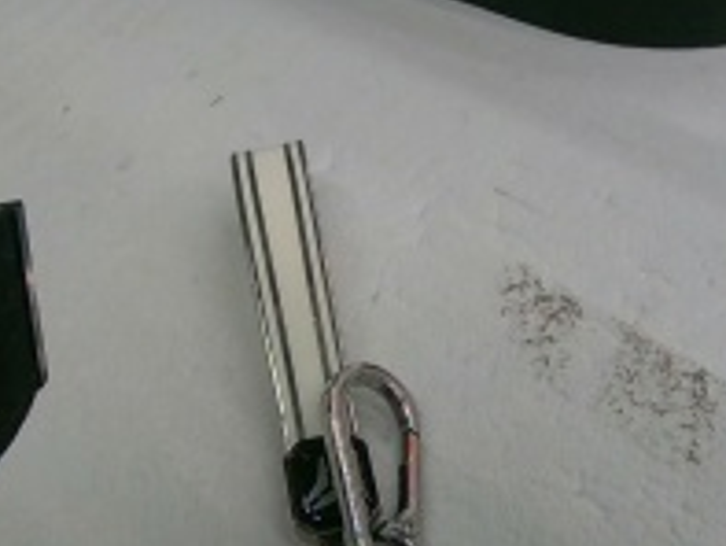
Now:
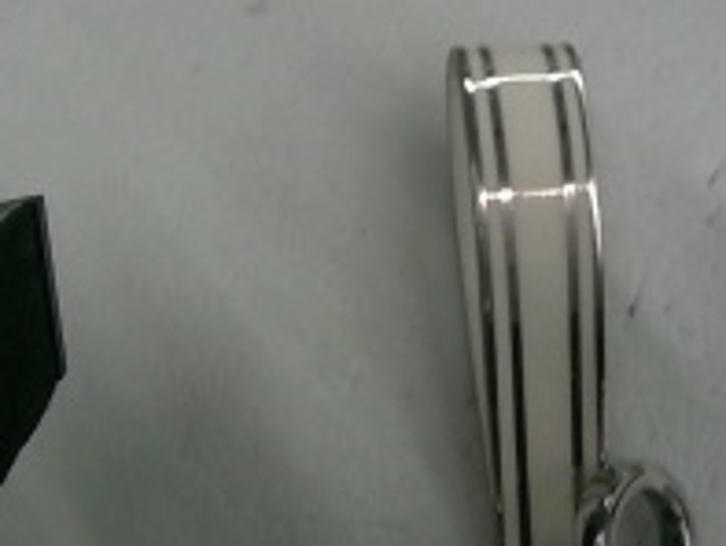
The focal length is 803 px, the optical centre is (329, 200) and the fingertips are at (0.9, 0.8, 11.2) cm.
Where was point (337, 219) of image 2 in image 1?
[178, 276]
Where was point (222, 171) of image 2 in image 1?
[104, 261]
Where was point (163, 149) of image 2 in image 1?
[65, 255]
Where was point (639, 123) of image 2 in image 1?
[372, 190]
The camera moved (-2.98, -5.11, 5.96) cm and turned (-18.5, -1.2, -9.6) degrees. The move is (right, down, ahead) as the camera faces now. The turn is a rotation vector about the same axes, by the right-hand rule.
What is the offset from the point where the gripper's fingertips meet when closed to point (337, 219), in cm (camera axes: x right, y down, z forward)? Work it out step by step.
Match in image 1: (178, 276)
Lens distortion: small
Without the rotation = (178, 276) rotated by (18.5, 1.2, 9.6) degrees = (203, -11)
Shift in y = -11 - 219 = -230 px
Pixels from centre = -11 - 200 = -211 px
Depth = (focal length * move down - pixels from centre * move ahead) / shift = (803 * (-5.11) - (-211) * 5.96) / (-230) = (-4103.33 - (-1257.56)) / (-230) = -2845.77 / (-230) = 12.4 cm
Right of the camera = (x - centre x) * depth / focal length = (337 - 329) * 12.4 / 803 = 0.1 cm
Down from the camera = (y - centre y) * depth / focal length = (219 - 200) * 12.4 / 803 = 0.3 cm
From the fingertips = (right, down, depth) - fingertips = (0.1, 0.3, 12.4) - (0.9, 0.8, 11.2) = (-0.8, -0.5, 1.2) cm
Would closing now pinch that exact spot? maybe
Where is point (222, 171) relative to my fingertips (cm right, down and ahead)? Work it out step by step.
Match in image 1: (104, 261)
Lens distortion: small
Without the rotation = (104, 261) rotated by (18.5, 1.2, 9.6) degrees = (129, -40)
Shift in y = -40 - 171 = -211 px
Pixels from centre = -40 - 200 = -240 px
Depth = (focal length * move down - pixels from centre * move ahead) / shift = (803 * (-5.11) - (-240) * 5.96) / (-211) = (-4103.33 - (-1430.4)) / (-211) = -2672.93 / (-211) = 12.7 cm
Right of the camera = (x - centre x) * depth / focal length = (222 - 329) * 12.7 / 803 = -1.7 cm
Down from the camera = (y - centre y) * depth / focal length = (171 - 200) * 12.7 / 803 = -0.5 cm
From the fingertips = (right, down, depth) - fingertips = (-1.7, -0.5, 12.7) - (0.9, 0.8, 11.2) = (-2.6, -1.3, 1.5) cm
Would closing now pinch that exact spot? no
